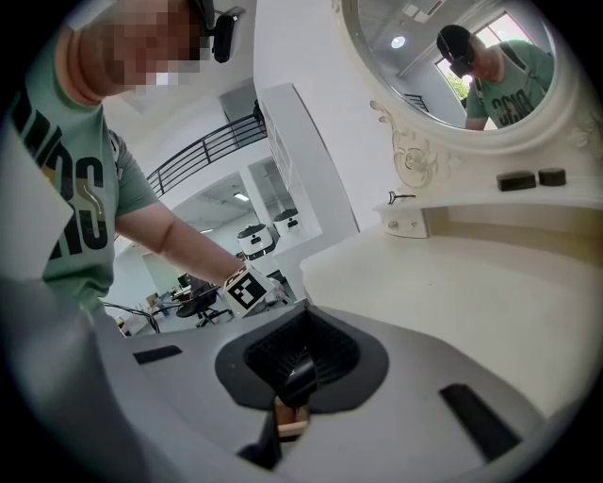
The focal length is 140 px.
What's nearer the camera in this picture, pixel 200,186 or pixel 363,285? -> I'd say pixel 363,285.
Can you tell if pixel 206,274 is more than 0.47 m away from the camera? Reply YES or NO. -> NO
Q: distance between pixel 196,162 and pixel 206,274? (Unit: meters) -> That's roughly 3.83 m.
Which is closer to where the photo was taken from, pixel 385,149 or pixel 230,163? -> Pretty sure it's pixel 385,149.
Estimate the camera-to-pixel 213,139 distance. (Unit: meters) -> The depth is 2.65 m.
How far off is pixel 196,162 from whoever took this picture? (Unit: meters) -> Roughly 2.68 m.
